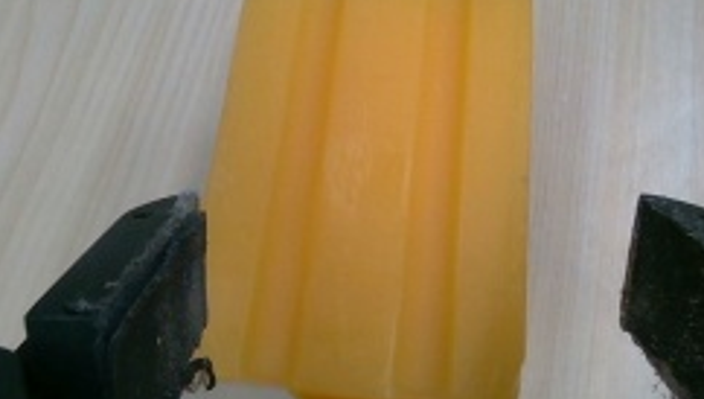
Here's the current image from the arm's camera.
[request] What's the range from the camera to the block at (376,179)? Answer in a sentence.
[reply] The distance between the lens and the block at (376,179) is 0.137 metres.
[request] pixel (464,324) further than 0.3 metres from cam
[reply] Nope
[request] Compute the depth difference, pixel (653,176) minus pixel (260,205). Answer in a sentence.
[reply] Subtracting the depth of pixel (260,205) from that of pixel (653,176) gives 0.084 metres.
